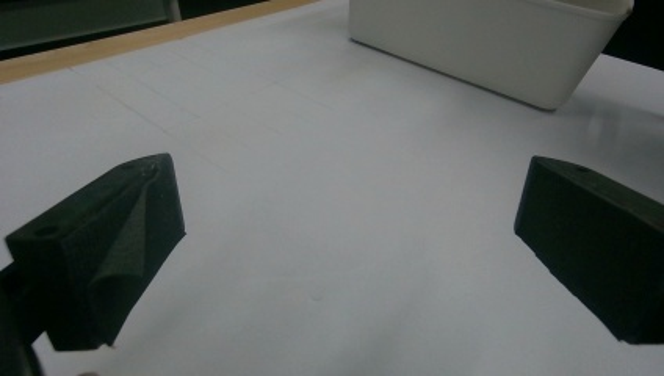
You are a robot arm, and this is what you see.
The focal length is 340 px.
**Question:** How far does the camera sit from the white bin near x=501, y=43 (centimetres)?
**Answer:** Depth: 38.4 centimetres.

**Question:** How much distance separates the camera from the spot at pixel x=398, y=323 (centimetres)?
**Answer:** 19.9 centimetres or so.

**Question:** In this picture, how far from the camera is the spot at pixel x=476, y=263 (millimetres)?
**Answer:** Its depth is about 234 millimetres.

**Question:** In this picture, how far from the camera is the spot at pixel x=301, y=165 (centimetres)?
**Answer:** Roughly 28.9 centimetres from the viewpoint.

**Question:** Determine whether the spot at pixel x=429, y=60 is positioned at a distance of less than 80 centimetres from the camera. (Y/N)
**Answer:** Y

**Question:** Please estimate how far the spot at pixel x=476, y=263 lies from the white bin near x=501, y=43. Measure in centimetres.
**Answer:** Straight line: 28.1 centimetres.

